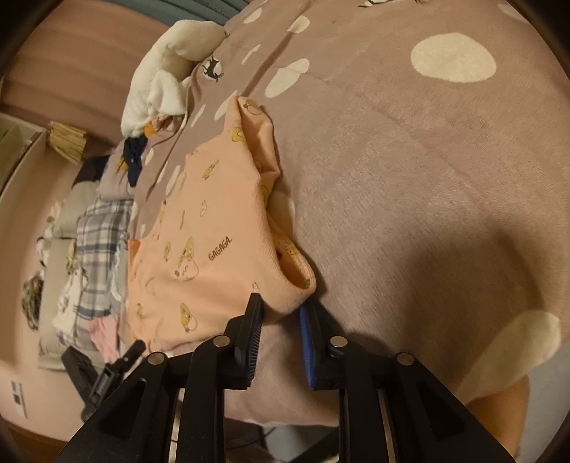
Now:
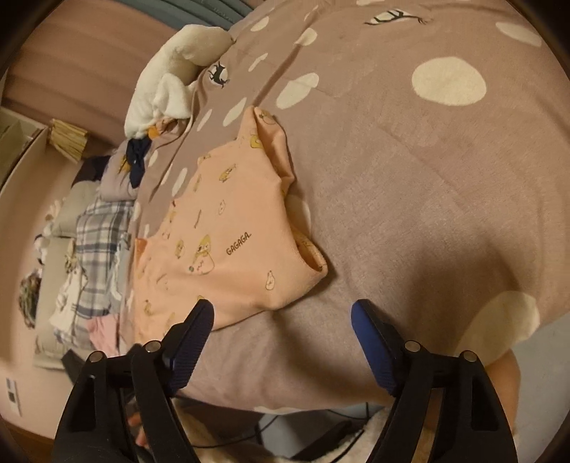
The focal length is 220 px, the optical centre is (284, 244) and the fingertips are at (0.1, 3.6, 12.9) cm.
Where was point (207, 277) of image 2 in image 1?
[192, 284]
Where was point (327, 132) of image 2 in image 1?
[316, 119]
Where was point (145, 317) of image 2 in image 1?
[138, 321]
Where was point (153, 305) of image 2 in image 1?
[144, 309]
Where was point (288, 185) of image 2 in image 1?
[272, 180]
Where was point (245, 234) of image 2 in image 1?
[226, 238]
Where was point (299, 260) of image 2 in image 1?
[279, 273]
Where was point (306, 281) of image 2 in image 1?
[291, 298]
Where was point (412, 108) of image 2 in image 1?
[412, 87]
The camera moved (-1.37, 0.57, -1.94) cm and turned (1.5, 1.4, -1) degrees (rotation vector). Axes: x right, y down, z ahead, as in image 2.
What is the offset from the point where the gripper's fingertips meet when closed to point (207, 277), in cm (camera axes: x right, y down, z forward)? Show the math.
In image 1: (192, 284)
Lens distortion: too large to triangulate
Estimated depth ≈ 17.8 cm
Right of the camera ≈ -6.5 cm
Down from the camera ≈ 2.8 cm
Offset = (right, down, depth) - fingertips = (-6.5, 2.8, 17.8) - (0.1, 3.6, 12.9) = (-6.6, -0.8, 4.9) cm
Between the fingers? no
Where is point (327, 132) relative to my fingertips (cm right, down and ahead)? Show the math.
In image 1: (316, 119)
Lens distortion: large, but it mostly cancels out here
Corrected for the turn = (316, 119) rotated by (-1.5, -1.4, 1) degrees = (312, 127)
Disparity in x = 312 - 327 = -15 px
Pixels from centre = 312 - 284 = 28 px
Depth = (focal length · move right - pixels from centre · move ahead) / disparity = (220 · (-1.37) - 28 · (-1.94)) / (-15) = (-301.4 - (-54.32)) / (-15) = -247.08 / (-15) = 16.5 cm
Right of the camera ≈ 3.6 cm
Down from the camera ≈ -9.4 cm
Offset = (right, down, depth) - fingertips = (3.6, -9.4, 16.5) - (0.1, 3.6, 12.9) = (3.5, -13.0, 3.6) cm
Between the fingers? no
